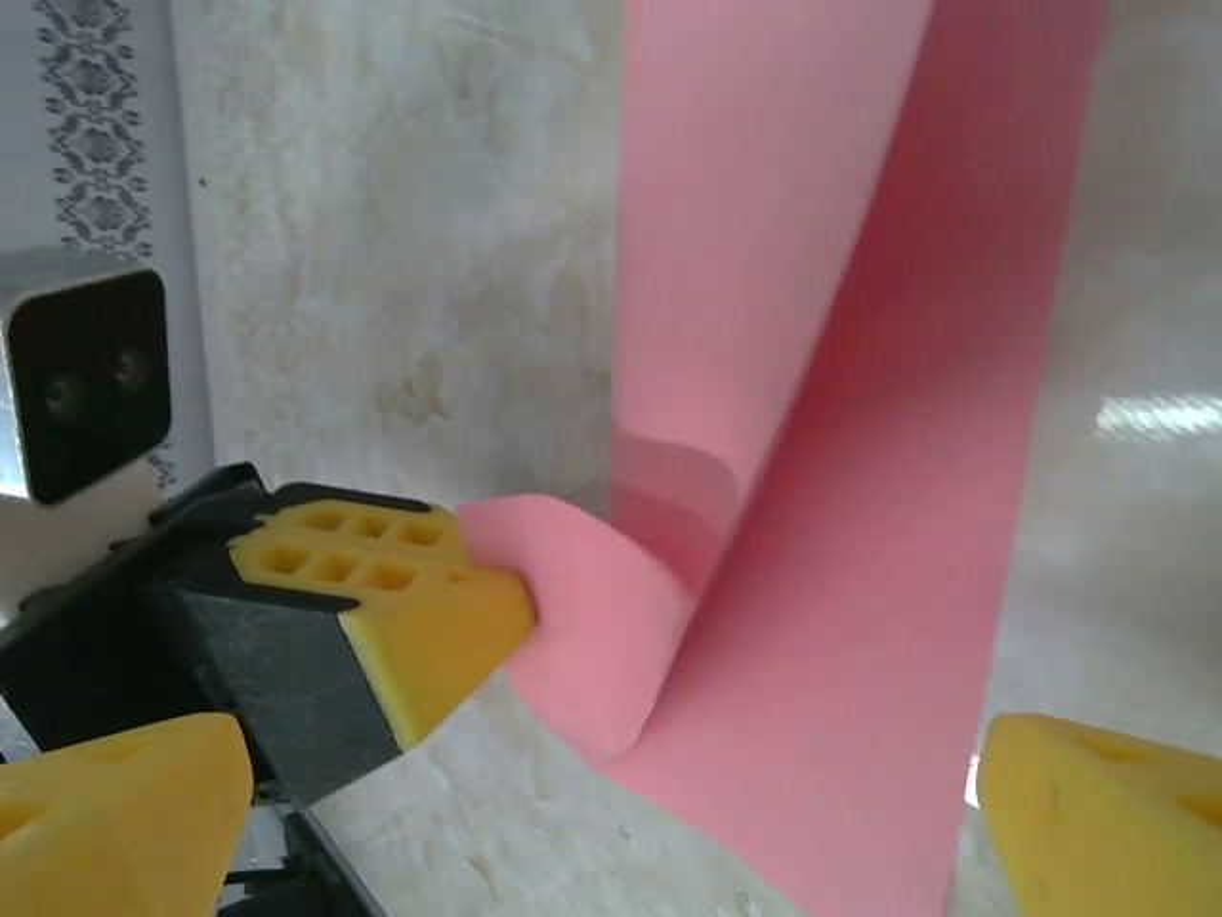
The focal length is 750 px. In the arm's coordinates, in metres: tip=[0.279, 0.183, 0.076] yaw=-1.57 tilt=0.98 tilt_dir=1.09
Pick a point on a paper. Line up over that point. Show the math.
Paper: at (860, 383)
Going straight down, the gripper lands at: (918, 648)
Error right in the image ~ -0.012 m
Error up in the image ~ 0.048 m
Image right, in the arm's axes = (cos(yaw), sin(yaw)) = (cos(-1.57), sin(-1.57)) = (0.001, -1.000)
Image up, in the arm's axes = (-sin(yaw), cos(yaw)) = (1.000, 0.001)
Move = error right * image right + error up * image up = -0.012 * (0.001, -1.000) + 0.048 * (1.000, 0.001) = (0.048, 0.012) m
Goal = tip + move = (0.279, 0.183) + (0.048, 0.012) = (0.327, 0.195) m
Length of the move = sqrt(0.048**2 + 0.012**2) = 0.049 m
Lined up already (within 0.02 m)? 0.049 >= 0.02, so no
